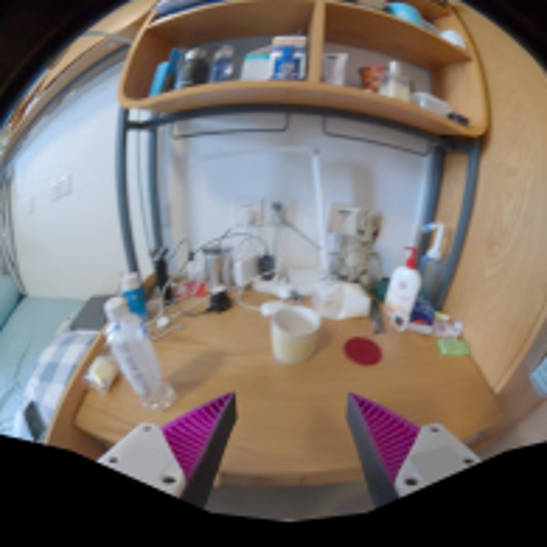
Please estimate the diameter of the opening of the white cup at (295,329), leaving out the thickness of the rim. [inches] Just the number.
3
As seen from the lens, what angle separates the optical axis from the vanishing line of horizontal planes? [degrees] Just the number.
27
